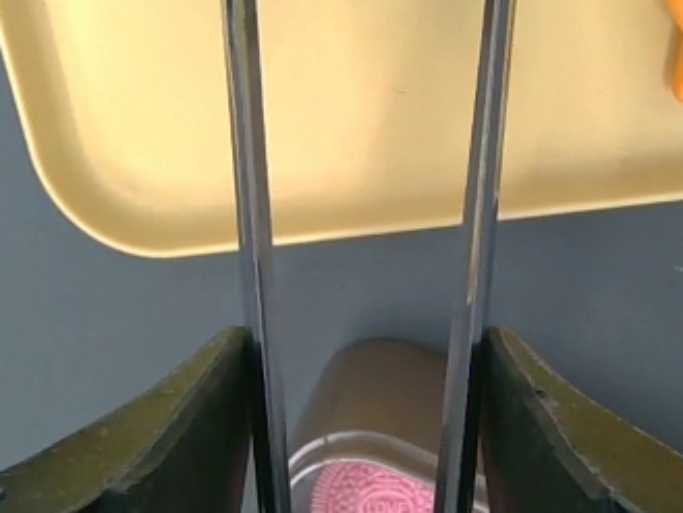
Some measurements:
Query: Suppose a fan blew on the tray seen at <138, 40> from the side that faces away from the centre of the picture. Which way would it get pushed, left or right?
Result: right
Query: Pulling the tray seen at <138, 40> to centre it in the picture: is the leading edge its right or left side?
Result: right
